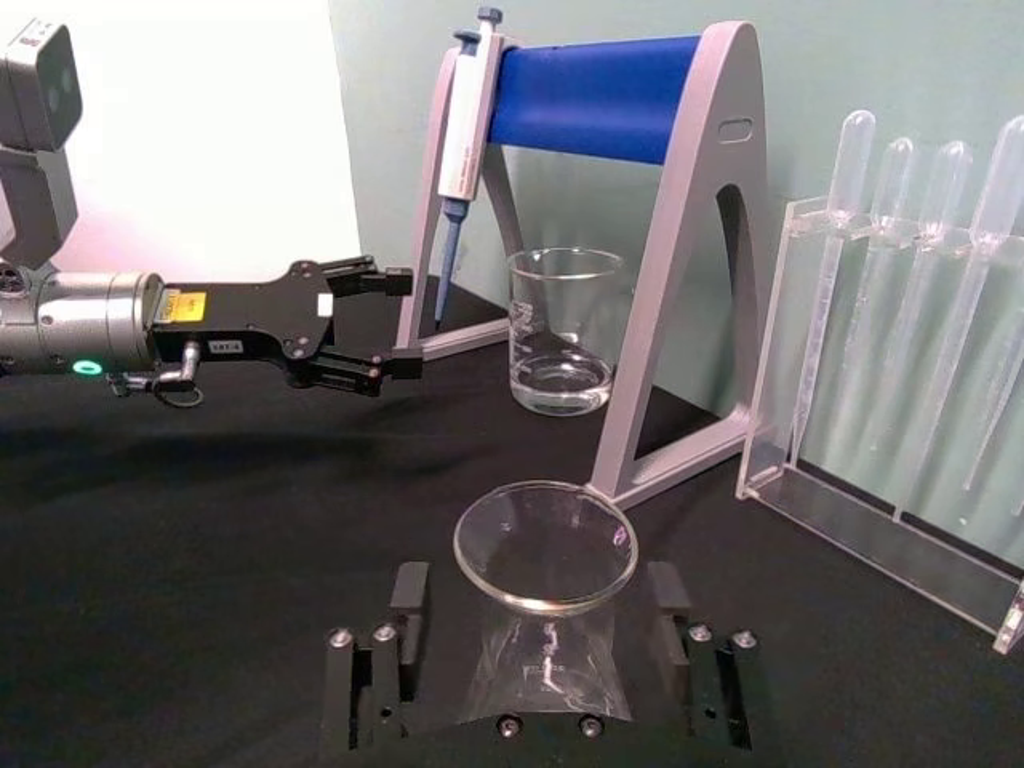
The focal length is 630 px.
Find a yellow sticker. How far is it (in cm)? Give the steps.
Location: (183, 308)
Opposite edges: (160, 306), (204, 306)
Span in the image = 204 - 160 = 44 px
Real span: about 2.3 cm
Depth = focal length * real span / span in the image = 630 * 2.3 / 44 = 32.9 cm
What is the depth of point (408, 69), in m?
0.77
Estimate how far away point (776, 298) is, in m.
0.35
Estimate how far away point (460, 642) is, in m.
0.30
